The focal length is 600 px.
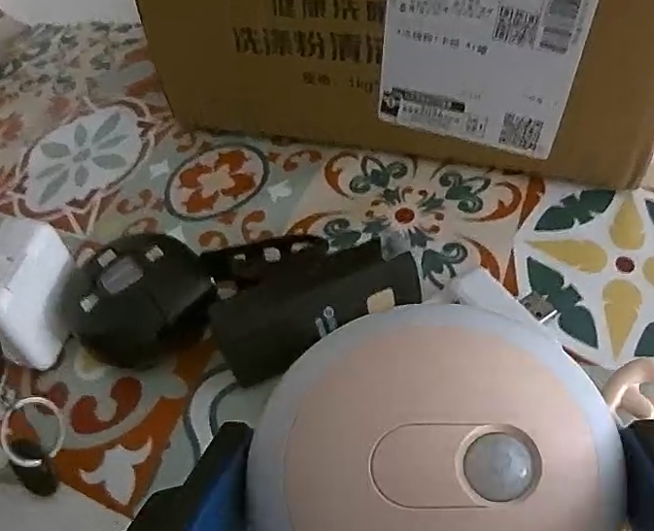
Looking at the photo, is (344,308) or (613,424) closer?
(613,424)

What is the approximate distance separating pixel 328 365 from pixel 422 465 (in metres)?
0.025

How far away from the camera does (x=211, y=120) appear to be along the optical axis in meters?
0.296

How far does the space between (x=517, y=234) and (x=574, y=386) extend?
0.473ft

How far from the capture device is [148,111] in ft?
1.091

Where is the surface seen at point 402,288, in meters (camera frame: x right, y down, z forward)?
(0.025, 0.008, 0.200)

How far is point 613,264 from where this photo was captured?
21.9 centimetres

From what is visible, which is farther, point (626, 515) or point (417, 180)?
point (417, 180)

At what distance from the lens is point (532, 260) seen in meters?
0.226

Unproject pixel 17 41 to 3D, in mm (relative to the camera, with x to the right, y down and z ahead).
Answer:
(-256, -176, 413)

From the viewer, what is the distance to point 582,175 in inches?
9.39

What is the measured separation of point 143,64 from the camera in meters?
0.373

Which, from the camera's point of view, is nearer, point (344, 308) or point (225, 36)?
point (344, 308)

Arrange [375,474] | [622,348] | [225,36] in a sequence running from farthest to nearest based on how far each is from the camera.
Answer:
1. [225,36]
2. [622,348]
3. [375,474]

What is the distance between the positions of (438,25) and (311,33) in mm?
54

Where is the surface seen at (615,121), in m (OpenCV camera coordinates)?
(0.112, -0.058, 0.212)

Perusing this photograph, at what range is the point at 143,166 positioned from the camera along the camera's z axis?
11.74 inches

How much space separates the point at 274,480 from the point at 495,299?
4.68 inches

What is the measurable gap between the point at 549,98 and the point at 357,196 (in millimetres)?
93

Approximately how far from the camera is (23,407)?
215 mm

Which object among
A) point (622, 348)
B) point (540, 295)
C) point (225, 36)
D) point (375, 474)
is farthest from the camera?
point (225, 36)

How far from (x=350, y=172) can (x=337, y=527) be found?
0.199 metres

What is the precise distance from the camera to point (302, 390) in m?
0.105
